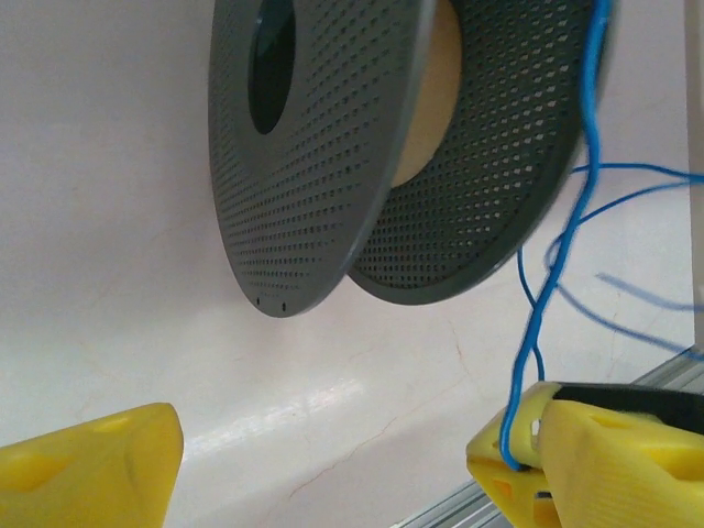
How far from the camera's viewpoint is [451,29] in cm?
15.9

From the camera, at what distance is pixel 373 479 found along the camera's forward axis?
1.068ft

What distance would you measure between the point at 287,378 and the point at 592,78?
23.6 centimetres

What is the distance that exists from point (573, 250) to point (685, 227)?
249 millimetres

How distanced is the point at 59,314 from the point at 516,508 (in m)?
0.23

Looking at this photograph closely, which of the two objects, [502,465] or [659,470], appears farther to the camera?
[502,465]

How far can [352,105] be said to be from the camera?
112 millimetres

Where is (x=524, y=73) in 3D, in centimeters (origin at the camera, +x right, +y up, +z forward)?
(5.6, 6.2, 14.1)

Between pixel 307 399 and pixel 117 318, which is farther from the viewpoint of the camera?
pixel 307 399

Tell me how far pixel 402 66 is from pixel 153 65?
198 mm

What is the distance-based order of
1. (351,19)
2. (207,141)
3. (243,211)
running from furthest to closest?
(207,141) > (243,211) > (351,19)

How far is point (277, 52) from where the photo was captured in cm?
18.6

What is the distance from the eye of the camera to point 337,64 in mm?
118

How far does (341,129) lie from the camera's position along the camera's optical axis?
0.381 feet

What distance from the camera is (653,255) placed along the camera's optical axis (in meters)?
0.52

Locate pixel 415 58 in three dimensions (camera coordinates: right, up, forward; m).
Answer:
(0.013, 0.043, 0.091)

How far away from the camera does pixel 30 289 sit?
21.3cm

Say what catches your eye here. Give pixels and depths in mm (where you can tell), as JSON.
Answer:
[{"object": "grey perforated spool", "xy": [331, 165], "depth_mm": 121}, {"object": "thin blue cable", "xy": [563, 246]}]
